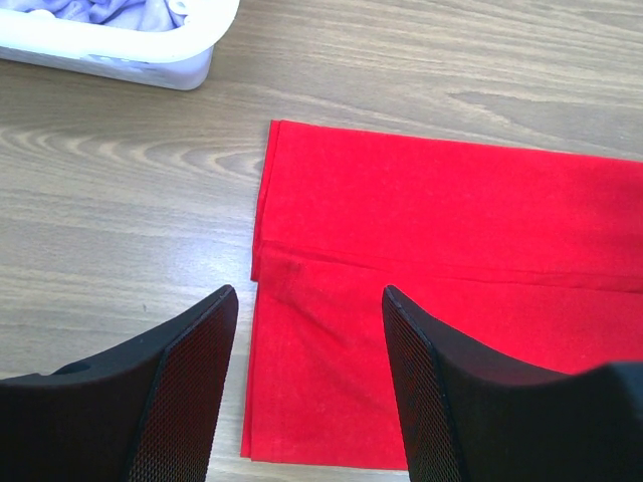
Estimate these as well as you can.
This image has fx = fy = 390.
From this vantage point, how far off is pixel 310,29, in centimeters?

30.0 centimeters

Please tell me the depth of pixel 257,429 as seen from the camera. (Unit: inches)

10.0 inches

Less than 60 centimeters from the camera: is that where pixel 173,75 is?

Yes

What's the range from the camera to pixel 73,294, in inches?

10.1 inches

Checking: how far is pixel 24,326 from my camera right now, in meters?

0.252 meters

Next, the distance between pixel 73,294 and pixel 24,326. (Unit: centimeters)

3.6 centimeters

